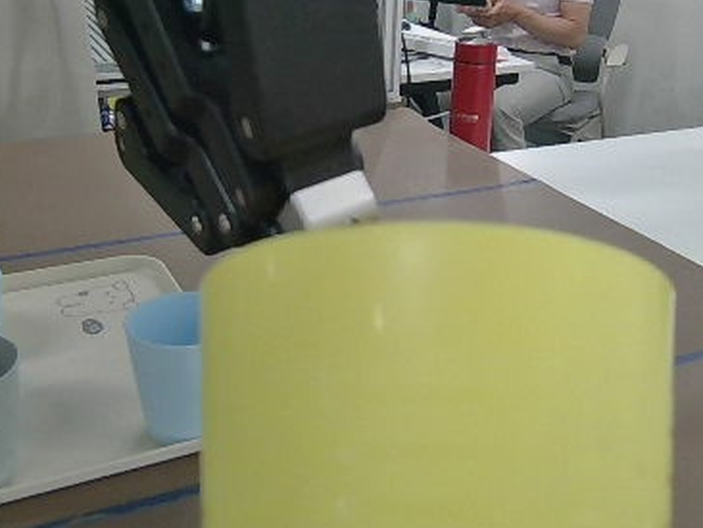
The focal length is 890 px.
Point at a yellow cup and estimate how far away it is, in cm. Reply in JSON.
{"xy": [438, 396], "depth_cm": 12.8}
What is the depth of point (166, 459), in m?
0.579
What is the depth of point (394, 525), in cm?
12.8
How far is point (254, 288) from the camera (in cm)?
14.1
